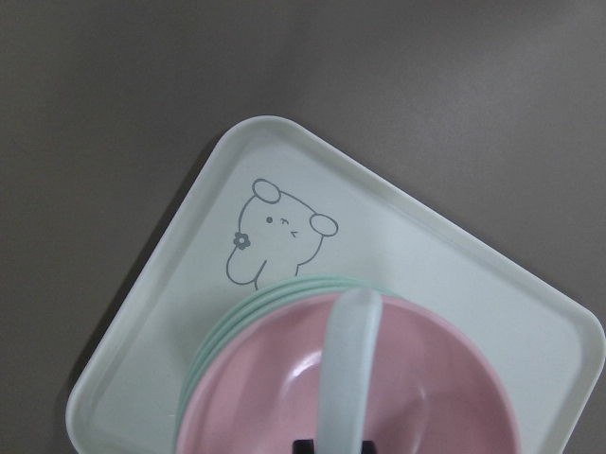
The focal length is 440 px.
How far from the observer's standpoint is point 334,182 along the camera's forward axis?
0.273 metres

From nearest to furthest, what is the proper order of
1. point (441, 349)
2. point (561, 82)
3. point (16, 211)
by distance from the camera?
1. point (441, 349)
2. point (16, 211)
3. point (561, 82)

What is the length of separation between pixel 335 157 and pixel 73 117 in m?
0.150

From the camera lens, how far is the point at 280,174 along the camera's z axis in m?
0.265

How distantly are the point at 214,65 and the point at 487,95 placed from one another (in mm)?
181

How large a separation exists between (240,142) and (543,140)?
0.693 feet

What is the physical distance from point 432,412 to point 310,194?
0.459 feet

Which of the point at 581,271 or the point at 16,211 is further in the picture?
the point at 581,271

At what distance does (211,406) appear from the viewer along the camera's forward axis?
20.0 cm

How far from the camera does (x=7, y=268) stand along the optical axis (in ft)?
0.776

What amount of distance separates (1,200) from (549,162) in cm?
34.5

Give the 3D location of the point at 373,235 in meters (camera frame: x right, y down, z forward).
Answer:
(0.044, 0.004, 0.280)

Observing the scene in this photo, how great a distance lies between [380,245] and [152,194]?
5.56 inches

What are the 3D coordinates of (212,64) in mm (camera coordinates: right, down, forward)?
(-53, -97, 258)

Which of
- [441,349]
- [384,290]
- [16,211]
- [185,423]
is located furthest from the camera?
[384,290]

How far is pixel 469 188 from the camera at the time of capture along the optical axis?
11.65 inches

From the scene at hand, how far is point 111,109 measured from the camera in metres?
0.246

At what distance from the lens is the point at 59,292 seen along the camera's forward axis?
0.794 ft

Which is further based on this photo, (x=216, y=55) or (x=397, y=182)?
(x=397, y=182)

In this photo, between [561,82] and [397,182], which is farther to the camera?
[561,82]

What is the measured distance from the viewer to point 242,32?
0.261 m

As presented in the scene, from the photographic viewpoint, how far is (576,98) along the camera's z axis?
31.3 cm

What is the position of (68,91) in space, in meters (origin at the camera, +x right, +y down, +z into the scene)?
(-0.129, -0.076, 0.241)
